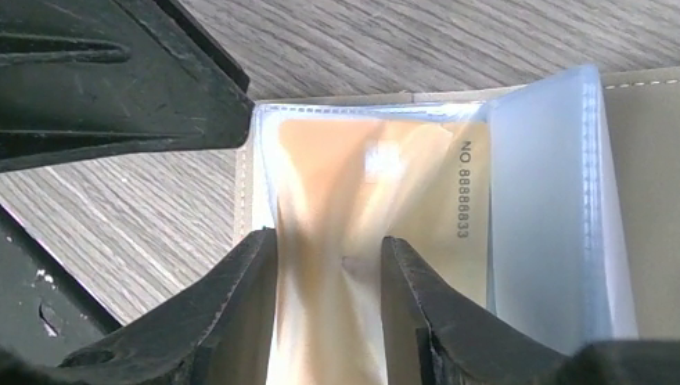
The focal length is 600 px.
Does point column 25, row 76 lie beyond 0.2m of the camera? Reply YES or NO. NO.
